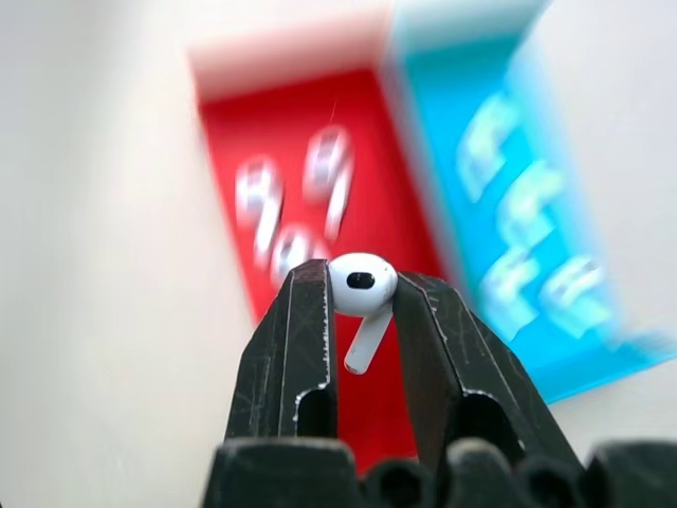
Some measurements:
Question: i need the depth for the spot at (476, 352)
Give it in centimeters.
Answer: roughly 6.6 centimeters

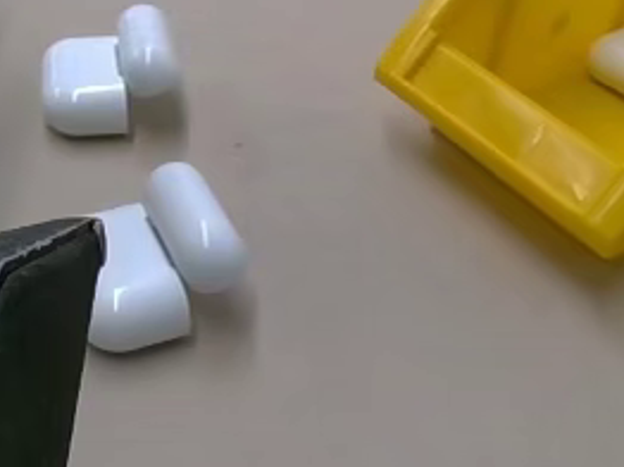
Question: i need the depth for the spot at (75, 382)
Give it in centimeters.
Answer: roughly 9.3 centimeters

